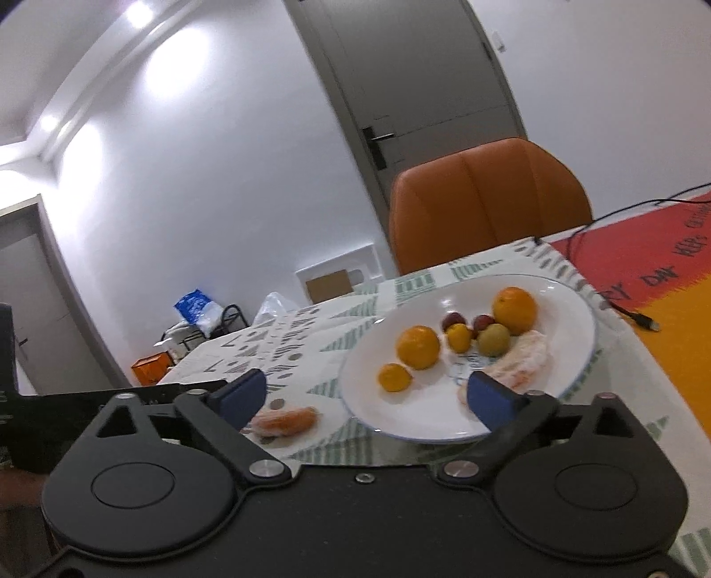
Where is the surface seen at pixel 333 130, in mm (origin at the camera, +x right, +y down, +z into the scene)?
(-163, -827, 1539)

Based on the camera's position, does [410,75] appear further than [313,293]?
No

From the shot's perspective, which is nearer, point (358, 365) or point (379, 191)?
point (358, 365)

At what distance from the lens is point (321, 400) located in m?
0.30

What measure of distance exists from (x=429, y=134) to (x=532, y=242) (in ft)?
4.16

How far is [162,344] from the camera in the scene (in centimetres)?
190.6

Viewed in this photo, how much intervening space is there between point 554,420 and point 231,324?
80.79 inches

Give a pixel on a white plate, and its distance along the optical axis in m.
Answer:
[572, 321], 0.218 m

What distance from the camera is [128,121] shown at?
1572 mm

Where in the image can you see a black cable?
(622,306)

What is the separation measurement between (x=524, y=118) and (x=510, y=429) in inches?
69.07

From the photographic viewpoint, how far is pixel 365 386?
264 mm

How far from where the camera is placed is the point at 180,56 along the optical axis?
1.41 m

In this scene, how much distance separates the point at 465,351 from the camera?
0.917 feet

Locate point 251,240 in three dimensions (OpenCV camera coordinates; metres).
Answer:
(-0.652, -0.302, 1.816)

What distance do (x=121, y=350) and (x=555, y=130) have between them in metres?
3.36

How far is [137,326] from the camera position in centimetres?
216.0

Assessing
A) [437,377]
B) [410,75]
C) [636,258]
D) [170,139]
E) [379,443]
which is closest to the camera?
[379,443]

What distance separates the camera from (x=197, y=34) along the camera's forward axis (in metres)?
1.35

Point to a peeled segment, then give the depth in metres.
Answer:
(524, 356), 0.213 metres
